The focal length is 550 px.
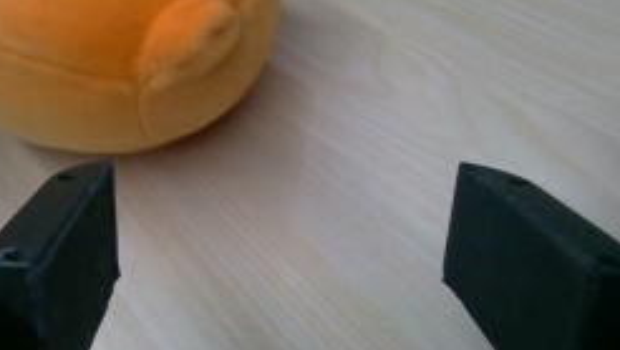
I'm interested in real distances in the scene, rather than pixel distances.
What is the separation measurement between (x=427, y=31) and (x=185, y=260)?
143mm

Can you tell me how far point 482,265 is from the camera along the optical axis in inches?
3.81

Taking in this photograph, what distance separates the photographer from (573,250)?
7.6 centimetres

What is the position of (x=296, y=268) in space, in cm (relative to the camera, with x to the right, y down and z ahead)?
(-0.5, 3.0, 17.8)

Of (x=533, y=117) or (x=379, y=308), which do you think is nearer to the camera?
(x=379, y=308)

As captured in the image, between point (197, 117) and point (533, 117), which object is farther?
point (533, 117)

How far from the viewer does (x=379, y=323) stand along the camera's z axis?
0.165 m

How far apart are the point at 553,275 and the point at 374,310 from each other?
94 millimetres

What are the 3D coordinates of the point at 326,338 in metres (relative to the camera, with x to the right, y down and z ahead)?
(0.004, 0.047, 0.163)

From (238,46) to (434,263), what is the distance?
0.092 m

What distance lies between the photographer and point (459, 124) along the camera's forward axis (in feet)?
0.686

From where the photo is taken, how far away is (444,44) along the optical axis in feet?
0.777

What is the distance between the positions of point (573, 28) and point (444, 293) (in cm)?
13.2

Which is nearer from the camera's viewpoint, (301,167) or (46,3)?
(46,3)

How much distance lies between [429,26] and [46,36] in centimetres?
16.1

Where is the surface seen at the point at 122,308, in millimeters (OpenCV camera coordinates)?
(-61, 44, 173)

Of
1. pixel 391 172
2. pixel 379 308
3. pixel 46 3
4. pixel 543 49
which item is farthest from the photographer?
pixel 543 49

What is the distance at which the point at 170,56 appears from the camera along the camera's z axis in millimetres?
157

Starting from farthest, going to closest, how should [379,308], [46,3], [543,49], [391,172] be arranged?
[543,49], [391,172], [379,308], [46,3]

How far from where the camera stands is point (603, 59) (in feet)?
0.731

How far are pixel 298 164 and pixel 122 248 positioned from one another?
0.070m

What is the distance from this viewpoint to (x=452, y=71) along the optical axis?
0.226m

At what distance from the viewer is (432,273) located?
17.4cm
